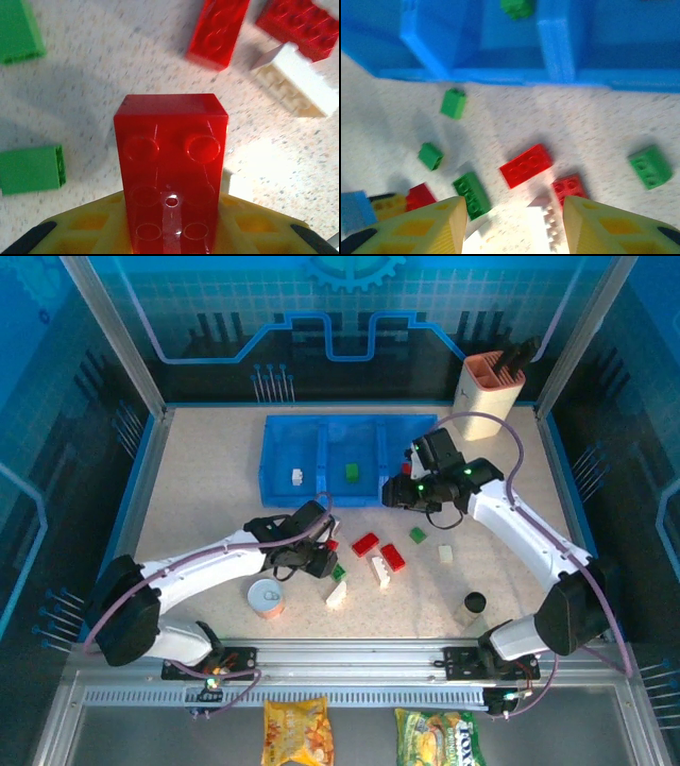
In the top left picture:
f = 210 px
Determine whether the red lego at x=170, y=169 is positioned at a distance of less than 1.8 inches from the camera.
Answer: No
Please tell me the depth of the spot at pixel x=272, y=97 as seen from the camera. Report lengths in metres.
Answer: Roughly 0.183 metres.
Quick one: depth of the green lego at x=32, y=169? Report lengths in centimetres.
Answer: About 14.4 centimetres.
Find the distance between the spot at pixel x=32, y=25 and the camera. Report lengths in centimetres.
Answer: 14.6 centimetres.
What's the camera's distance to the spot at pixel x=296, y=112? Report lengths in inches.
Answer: Estimated at 7.1 inches.
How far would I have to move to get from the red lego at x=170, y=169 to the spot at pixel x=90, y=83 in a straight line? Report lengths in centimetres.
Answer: Somewhere around 12.7 centimetres.
